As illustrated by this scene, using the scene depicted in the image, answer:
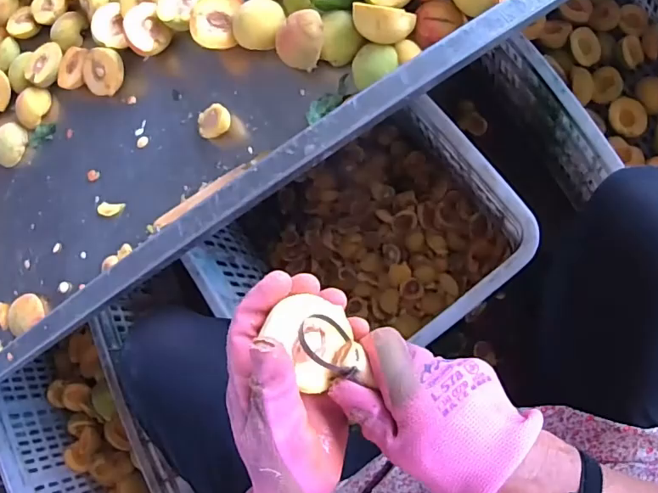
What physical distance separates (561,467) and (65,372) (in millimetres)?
927

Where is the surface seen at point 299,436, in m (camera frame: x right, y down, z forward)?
(-0.017, 0.113, 0.297)

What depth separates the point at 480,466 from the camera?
0.931 feet

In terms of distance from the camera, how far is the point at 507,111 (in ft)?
2.581

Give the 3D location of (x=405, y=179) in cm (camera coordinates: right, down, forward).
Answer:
(11.6, -10.0, 78.1)

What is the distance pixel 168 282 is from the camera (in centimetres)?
94.5

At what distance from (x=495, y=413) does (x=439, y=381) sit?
0.144 ft

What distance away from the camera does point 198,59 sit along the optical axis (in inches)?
22.20

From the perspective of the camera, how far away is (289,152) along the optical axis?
1.432 feet

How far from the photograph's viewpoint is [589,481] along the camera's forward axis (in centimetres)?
28.2

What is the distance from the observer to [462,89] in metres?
0.841

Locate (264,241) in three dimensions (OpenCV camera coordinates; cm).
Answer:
(-11.3, -0.8, 91.4)

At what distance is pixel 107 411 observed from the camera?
83.6cm

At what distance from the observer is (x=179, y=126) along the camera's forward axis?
0.531m
